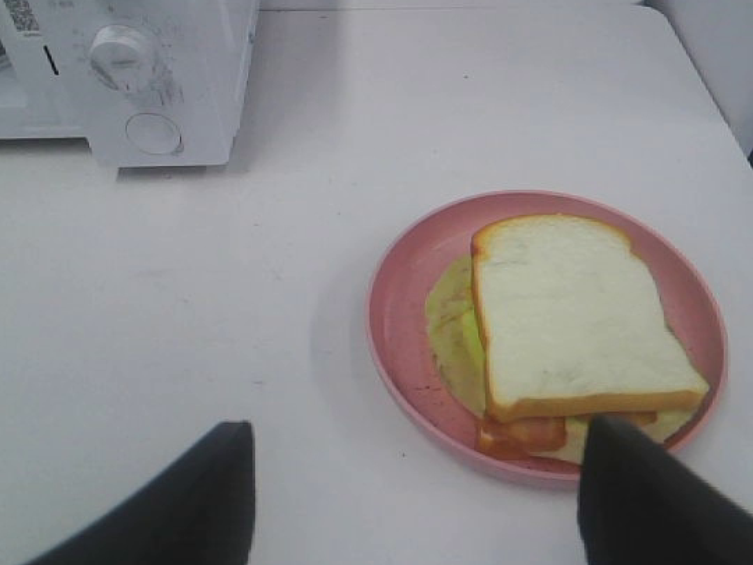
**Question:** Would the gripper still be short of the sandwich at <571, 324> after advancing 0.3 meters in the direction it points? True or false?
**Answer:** false

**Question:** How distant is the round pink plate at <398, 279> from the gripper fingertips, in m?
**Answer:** 0.323 meters

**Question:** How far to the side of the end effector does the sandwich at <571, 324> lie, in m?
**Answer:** right: 0.087 meters

